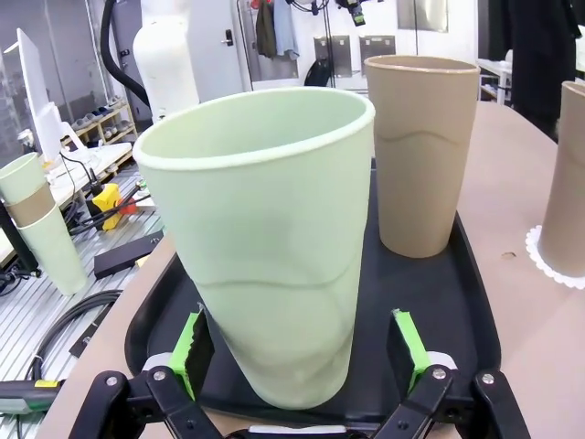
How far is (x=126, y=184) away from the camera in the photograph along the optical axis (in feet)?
2.809

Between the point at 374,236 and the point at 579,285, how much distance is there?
20.3 cm

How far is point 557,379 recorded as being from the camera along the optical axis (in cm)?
15.6

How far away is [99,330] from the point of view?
0.243 meters

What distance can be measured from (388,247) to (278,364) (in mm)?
177

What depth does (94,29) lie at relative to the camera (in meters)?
2.891

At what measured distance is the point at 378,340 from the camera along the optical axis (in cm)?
21.0

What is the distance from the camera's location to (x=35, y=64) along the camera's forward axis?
2.346ft

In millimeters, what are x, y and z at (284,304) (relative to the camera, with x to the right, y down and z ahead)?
(-3, 27, 115)

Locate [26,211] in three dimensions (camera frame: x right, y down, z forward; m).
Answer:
(-0.407, -0.024, 0.392)

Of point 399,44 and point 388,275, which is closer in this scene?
point 388,275

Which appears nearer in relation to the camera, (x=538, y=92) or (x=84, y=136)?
(x=538, y=92)

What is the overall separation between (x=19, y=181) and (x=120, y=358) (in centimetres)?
35.4

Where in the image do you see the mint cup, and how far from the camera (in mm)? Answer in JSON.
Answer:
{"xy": [275, 238], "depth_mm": 95}

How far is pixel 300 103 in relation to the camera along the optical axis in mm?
144

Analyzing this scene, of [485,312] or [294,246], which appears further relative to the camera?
[485,312]

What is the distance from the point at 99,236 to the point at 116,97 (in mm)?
3420

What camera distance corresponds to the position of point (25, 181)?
0.379m
